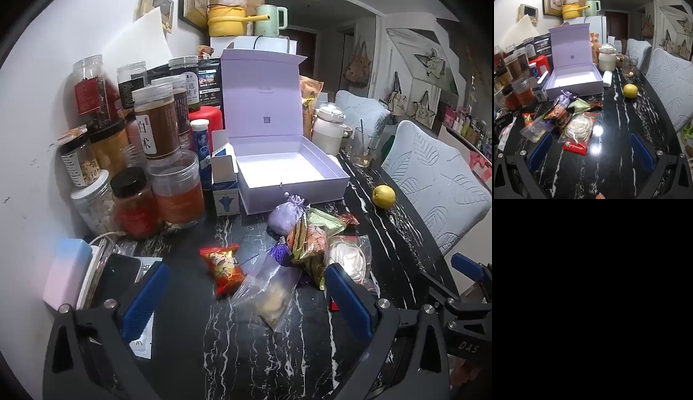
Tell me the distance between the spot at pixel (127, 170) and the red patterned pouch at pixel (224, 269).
Around 214 mm.
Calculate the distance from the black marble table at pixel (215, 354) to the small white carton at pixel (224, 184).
Around 241 mm.
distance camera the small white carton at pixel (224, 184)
Around 294 mm.
